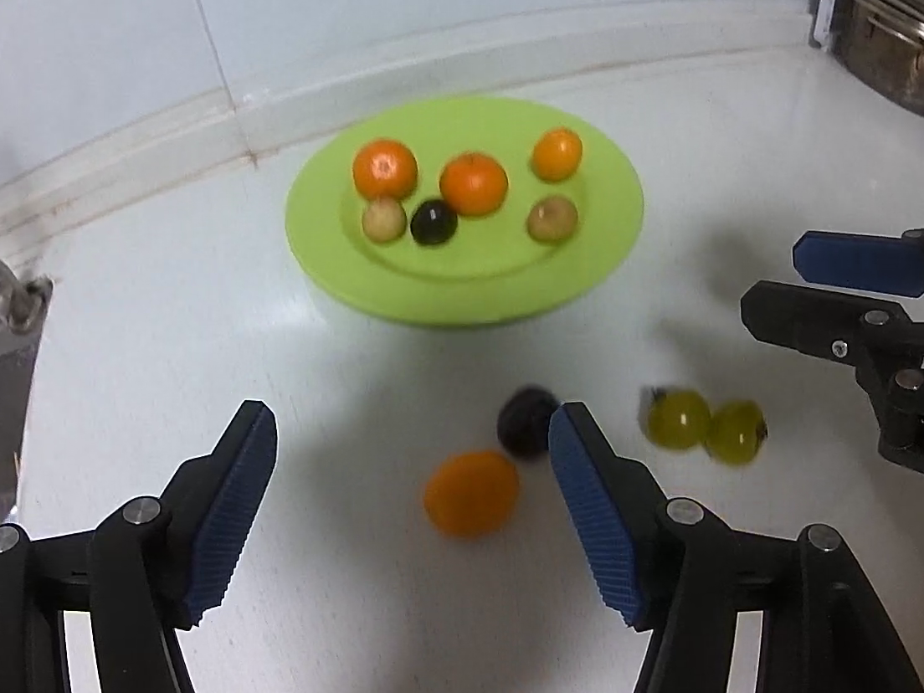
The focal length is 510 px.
Prompt: depth of the dark fruit @ [434, 218]
In cm, please. Just the number.
Response: 27.9

Prompt: Distance, the green plate @ [490, 274] to the dark fruit @ [434, 218], in cm? Just the number.
Response: 4.3

Prompt: depth of the large orange fruit @ [471, 184]
In cm, please. Just the number.
Response: 28.7

Prompt: Any idea how wide the large orange fruit @ [471, 184] is, in cm? Just the number.
Response: 3.8

